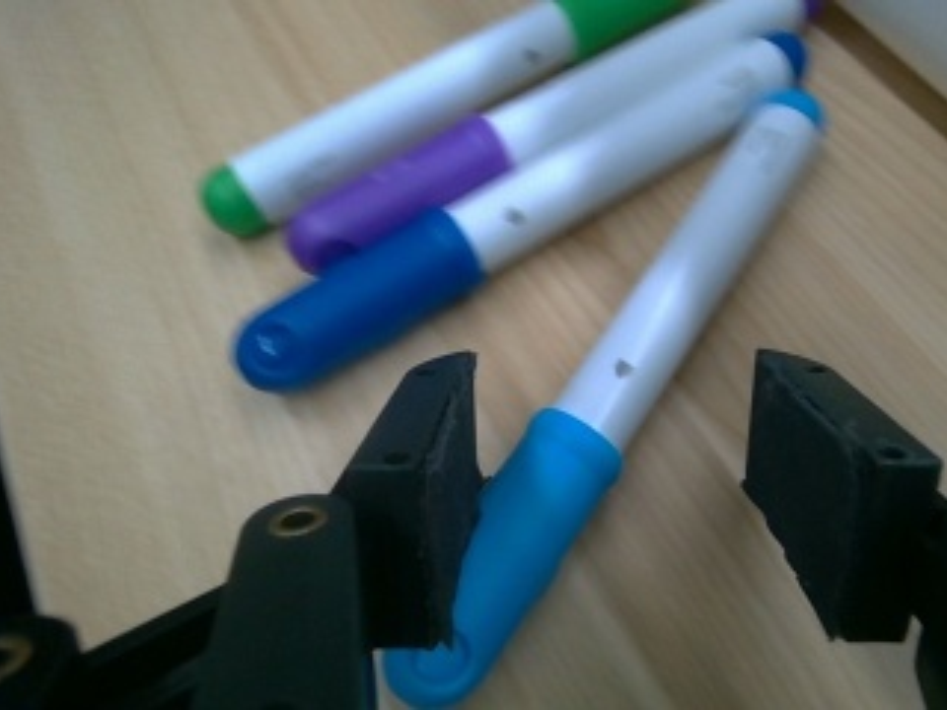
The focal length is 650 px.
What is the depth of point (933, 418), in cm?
11.6
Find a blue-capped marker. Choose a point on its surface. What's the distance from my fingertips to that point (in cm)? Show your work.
Where the fingertips would meet: at (612, 393), depth ≈ 11.2 cm
Blue-capped marker: at (389, 285), depth ≈ 11.6 cm
Ahead = object depth − fingertip depth = 11.6 − 11.2 = 0.4 cm
Right of the fingertips ≈ -4.0 cm
Down from the fingertips ≈ -1.9 cm
Total distance = √(ahead² + right² + down²) = √(0.4² + (-4.0)² + (-1.9)²) = 4.4 cm
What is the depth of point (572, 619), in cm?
10.5
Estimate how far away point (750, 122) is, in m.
0.13
